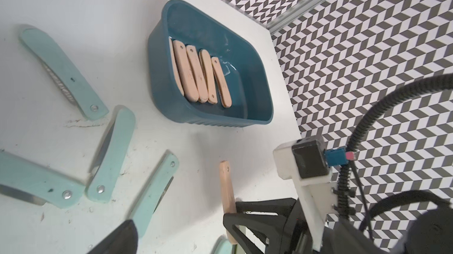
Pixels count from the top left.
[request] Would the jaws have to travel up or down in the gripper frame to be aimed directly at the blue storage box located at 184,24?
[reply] Up
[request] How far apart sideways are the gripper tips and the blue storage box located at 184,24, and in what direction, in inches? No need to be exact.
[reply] Left: 3 inches
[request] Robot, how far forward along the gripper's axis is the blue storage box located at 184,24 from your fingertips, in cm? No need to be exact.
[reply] 29 centimeters
